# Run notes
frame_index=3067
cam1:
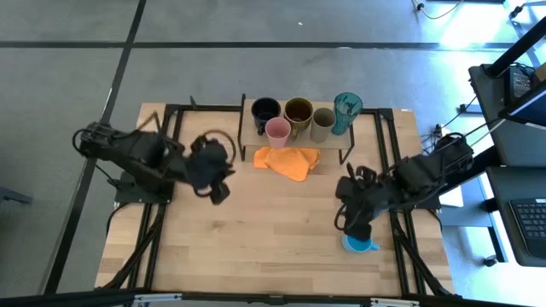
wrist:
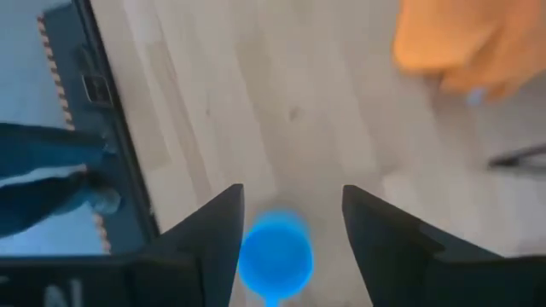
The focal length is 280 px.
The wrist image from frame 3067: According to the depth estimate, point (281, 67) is 396 millimeters from the camera.
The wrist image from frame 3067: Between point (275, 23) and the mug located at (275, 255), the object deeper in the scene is point (275, 23).
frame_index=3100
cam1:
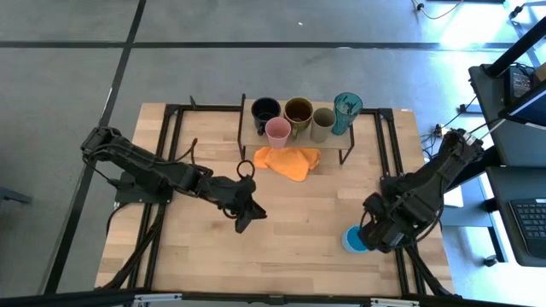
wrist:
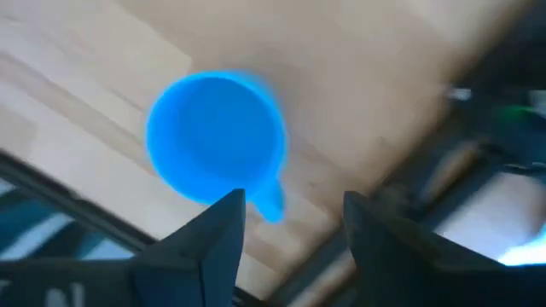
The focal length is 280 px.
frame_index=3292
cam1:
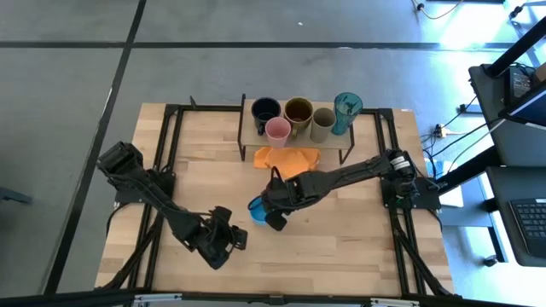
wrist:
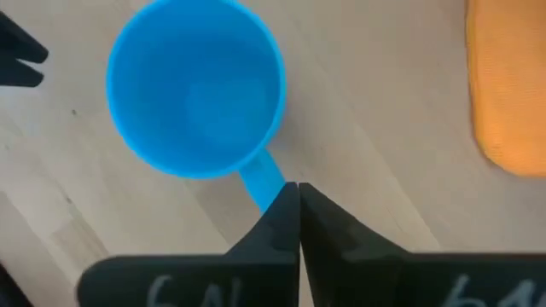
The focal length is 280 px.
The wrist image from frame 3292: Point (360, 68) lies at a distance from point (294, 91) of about 52 millimeters.
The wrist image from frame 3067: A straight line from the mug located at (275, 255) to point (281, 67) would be 252 millimeters long.
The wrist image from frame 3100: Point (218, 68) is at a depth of 244 millimeters.
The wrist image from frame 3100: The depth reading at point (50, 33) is 235 millimeters.
